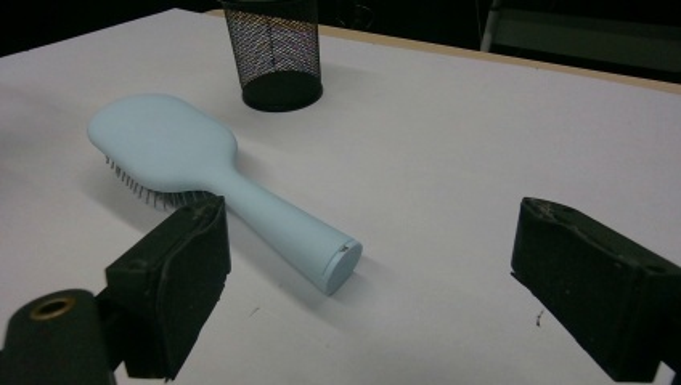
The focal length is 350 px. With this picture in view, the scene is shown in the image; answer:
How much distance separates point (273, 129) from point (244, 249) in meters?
0.14

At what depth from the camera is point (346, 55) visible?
0.44m

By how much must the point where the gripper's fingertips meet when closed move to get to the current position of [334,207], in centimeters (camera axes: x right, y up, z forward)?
(-1.2, -0.4, 12.2)

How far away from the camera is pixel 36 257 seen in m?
0.21

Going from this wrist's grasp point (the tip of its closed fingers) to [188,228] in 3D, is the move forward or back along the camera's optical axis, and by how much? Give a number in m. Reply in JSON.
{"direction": "back", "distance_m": 0.046}

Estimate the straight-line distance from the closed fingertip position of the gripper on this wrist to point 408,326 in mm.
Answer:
87

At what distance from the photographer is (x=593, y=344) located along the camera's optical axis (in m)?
0.07

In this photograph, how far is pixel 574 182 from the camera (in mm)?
247

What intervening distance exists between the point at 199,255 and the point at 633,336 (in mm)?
81

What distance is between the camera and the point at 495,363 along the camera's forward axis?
0.513 ft

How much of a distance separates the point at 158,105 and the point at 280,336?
0.641 ft

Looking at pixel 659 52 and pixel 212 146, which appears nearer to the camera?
pixel 212 146

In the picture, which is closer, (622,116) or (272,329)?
(272,329)

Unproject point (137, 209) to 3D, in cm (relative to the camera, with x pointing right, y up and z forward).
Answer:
(-13.8, -1.2, 23.7)

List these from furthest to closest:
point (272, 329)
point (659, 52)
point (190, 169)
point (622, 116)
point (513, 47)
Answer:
point (513, 47), point (659, 52), point (622, 116), point (190, 169), point (272, 329)

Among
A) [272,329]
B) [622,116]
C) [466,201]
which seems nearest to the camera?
[272,329]

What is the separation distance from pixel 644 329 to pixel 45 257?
0.27m

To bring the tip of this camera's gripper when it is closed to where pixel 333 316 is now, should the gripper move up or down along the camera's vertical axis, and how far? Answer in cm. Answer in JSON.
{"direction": "down", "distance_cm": 5.6}

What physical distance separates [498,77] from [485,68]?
0.03m

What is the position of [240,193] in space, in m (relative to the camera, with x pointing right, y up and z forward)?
(-0.058, -0.001, 0.204)

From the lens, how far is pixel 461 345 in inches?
6.41

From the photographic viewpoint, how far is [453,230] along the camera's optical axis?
21.6 centimetres

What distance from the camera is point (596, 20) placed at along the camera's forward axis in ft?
4.29

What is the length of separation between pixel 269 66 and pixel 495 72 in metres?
0.25

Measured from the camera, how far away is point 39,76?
0.41 meters

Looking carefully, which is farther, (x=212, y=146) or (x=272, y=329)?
(x=212, y=146)

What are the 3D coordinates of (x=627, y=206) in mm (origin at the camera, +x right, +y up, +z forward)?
(189, -9, 228)
